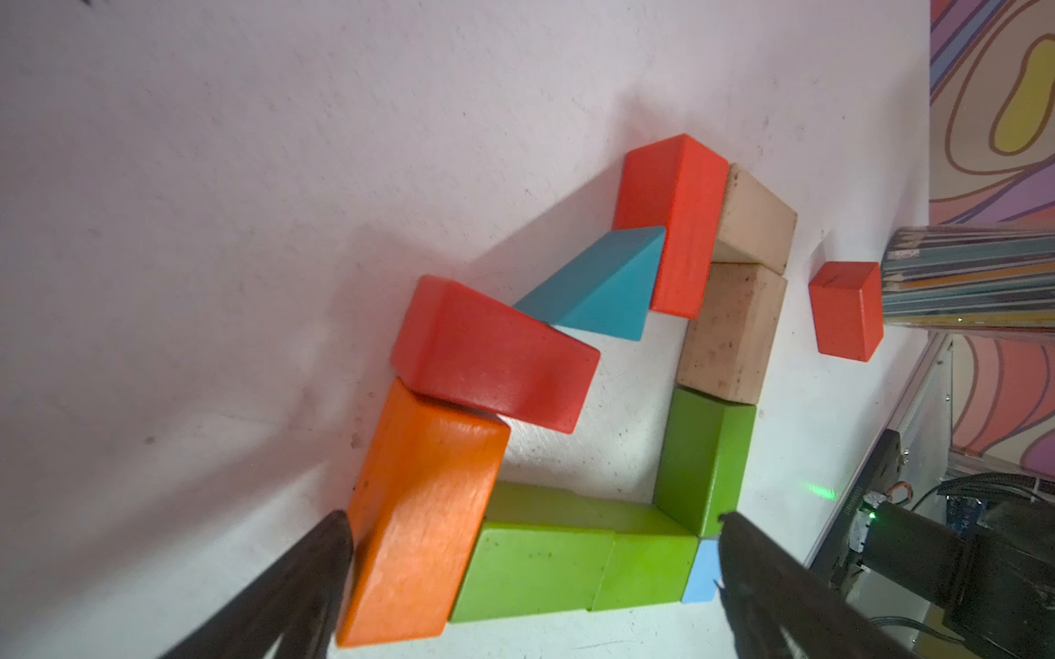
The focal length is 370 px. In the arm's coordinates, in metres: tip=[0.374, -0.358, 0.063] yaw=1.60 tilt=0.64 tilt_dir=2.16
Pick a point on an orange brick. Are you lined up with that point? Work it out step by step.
Orange brick: pixel (437, 449)
Where the gripper would land if it went straight down: (499, 498)
Error right in the picture ~ -0.017 m
Error up in the picture ~ 0.019 m
Picture right, in the arm's axes = (cos(yaw), sin(yaw)) = (cos(1.60), sin(1.60)) = (-0.029, 1.000)
Picture up, in the arm's axes = (-sin(yaw), cos(yaw)) = (-1.000, -0.029)
Move = error right * picture right + error up * picture up = -0.017 * (-0.029, 1.000) + 0.019 * (-1.000, -0.029) = (-0.019, -0.018) m
Goal = tip + move = (0.374, -0.358) + (-0.019, -0.018) = (0.355, -0.376) m
Distance to move = sqrt((-0.019)**2 + (-0.018)**2) = 0.026 m
Lined up (within 0.02 m)? 0.026 >= 0.02, so no
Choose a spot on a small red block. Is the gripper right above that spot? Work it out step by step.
Small red block: pixel (672, 188)
Where the gripper would land if it went straight down: (499, 498)
Error right in the picture ~ 0.071 m
Error up in the picture ~ 0.089 m
Picture right, in the arm's axes = (cos(yaw), sin(yaw)) = (cos(1.60), sin(1.60)) = (-0.029, 1.000)
Picture up, in the arm's axes = (-sin(yaw), cos(yaw)) = (-1.000, -0.029)
Move = error right * picture right + error up * picture up = 0.071 * (-0.029, 1.000) + 0.089 * (-1.000, -0.029) = (-0.091, 0.068) m
Goal = tip + move = (0.374, -0.358) + (-0.091, 0.068) = (0.283, -0.290) m
Distance to move = sqrt((-0.091)**2 + 0.068**2) = 0.114 m
Lined up (within 0.02 m)? 0.114 >= 0.02, so no
